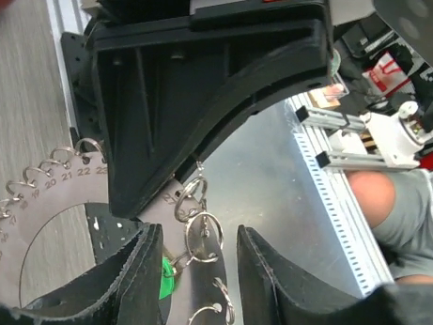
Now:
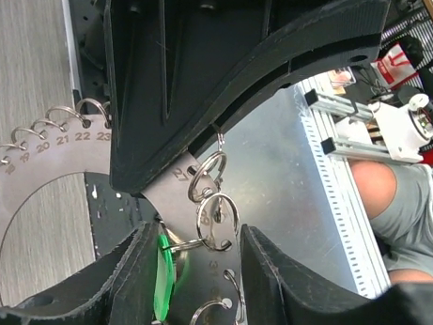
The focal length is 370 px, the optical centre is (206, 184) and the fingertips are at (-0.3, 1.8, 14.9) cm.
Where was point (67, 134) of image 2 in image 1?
[70, 171]
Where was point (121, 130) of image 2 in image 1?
[115, 164]
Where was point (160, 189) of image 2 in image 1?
[153, 212]
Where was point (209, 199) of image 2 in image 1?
[195, 218]
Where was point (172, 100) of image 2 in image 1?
[156, 136]
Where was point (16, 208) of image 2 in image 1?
[31, 238]
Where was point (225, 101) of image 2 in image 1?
[201, 134]
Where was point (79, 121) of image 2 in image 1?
[79, 159]
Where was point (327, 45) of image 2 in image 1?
[280, 80]
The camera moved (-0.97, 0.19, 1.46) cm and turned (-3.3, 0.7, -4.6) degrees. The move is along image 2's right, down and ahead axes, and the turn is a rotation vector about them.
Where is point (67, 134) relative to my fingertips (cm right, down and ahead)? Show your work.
In image 1: (70, 171)
Lens distortion: small
Corrected for the turn = (70, 171) rotated by (3.3, -0.7, 4.6) degrees = (67, 138)
Disparity in y = 138 - 134 = 4 px, too small to triangulate
Depth: about 16.8 cm
Right of the camera = (x - centre x) * depth / focal length = (67 - 206) * 16.8 / 370 = -6.3 cm
Down from the camera = (y - centre y) * depth / focal length = (134 - 184) * 16.8 / 370 = -2.3 cm
Offset = (right, down, depth) - fingertips = (-6.3, -2.3, 16.8) - (-0.3, 1.8, 14.9) = (-6.0, -4.1, 1.9) cm
Between the fingers? no
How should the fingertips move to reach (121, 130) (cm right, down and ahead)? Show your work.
In image 1: (115, 164)
Lens distortion: small
Corrected for the turn = (115, 164) rotated by (3.3, -0.7, 4.6) degrees = (112, 135)
Disparity in x = 112 - 121 = -9 px, too small to triangulate
Depth: about 15.1 cm
Right of the camera = (x - centre x) * depth / focal length = (121 - 206) * 15.1 / 370 = -3.5 cm
Down from the camera = (y - centre y) * depth / focal length = (130 - 184) * 15.1 / 370 = -2.2 cm
Offset = (right, down, depth) - fingertips = (-3.5, -2.2, 15.1) - (-0.3, 1.8, 14.9) = (-3.2, -4.0, 0.2) cm
Between the fingers? no
